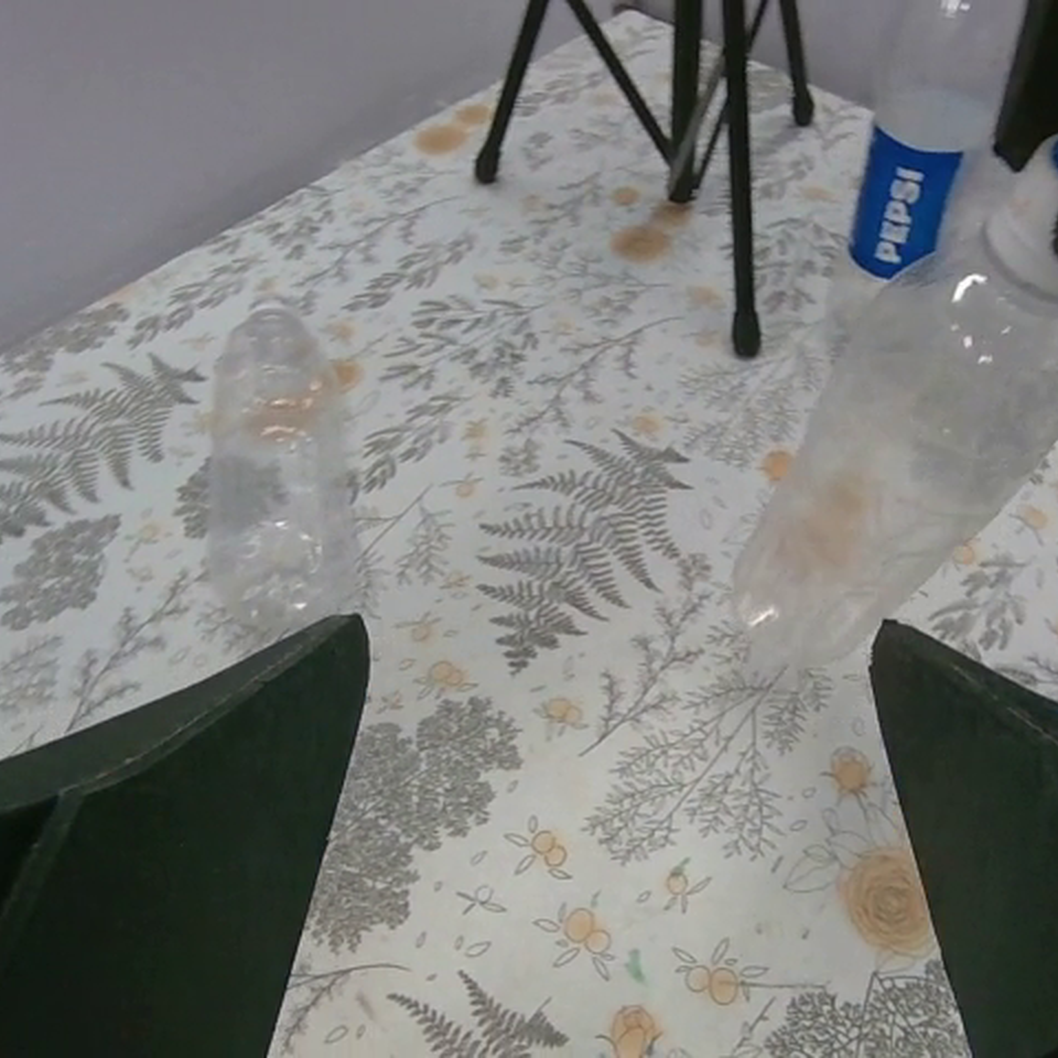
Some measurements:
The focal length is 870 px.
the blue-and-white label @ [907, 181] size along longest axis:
70 mm
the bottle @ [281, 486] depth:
474 mm
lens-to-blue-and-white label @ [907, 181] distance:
421 mm
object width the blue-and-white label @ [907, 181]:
43 mm
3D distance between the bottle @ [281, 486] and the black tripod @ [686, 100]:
341 mm
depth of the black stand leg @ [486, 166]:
622 mm
